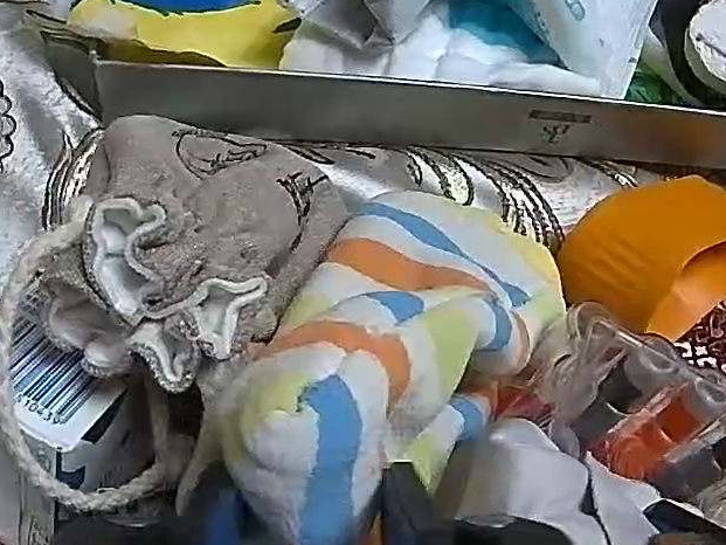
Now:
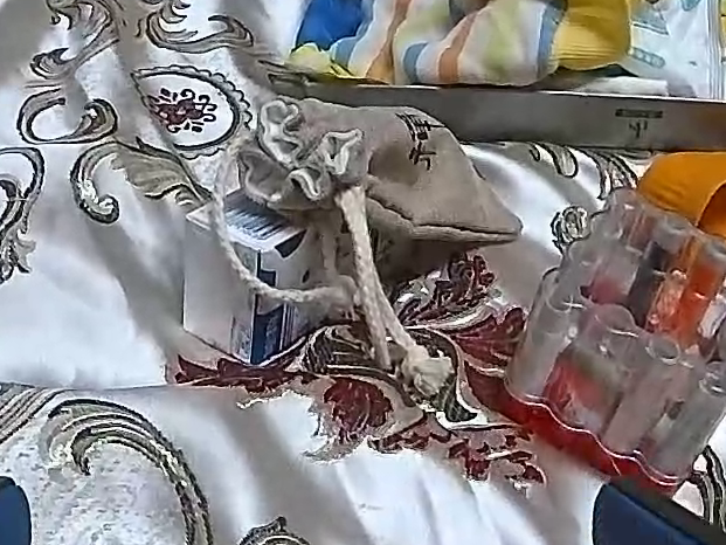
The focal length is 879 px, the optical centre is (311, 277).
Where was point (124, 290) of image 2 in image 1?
out of view
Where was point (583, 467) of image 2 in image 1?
out of view
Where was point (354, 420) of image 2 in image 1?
out of view
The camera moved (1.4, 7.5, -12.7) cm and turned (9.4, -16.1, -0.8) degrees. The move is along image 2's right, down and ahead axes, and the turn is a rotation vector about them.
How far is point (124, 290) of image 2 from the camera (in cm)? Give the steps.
Same point in image 1: out of view, so can't triangulate
Depth ≈ 33.3 cm
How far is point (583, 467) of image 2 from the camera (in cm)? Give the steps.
Same point in image 1: out of view, so can't triangulate
Depth ≈ 28.9 cm
